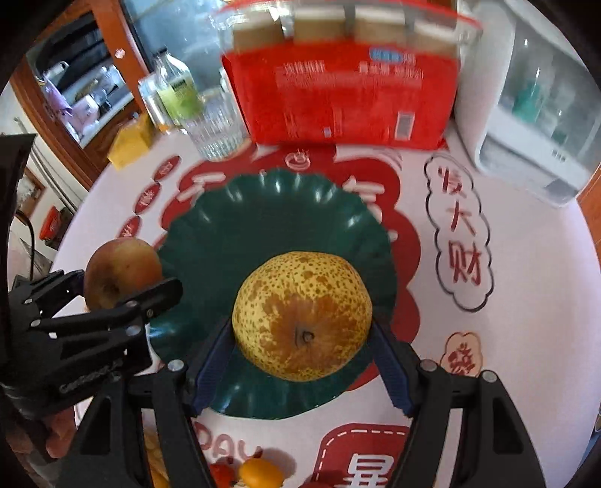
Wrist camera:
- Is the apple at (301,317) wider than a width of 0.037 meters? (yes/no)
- Yes
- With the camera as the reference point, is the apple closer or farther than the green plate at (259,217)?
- Closer
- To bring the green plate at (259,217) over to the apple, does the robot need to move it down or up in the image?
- Down
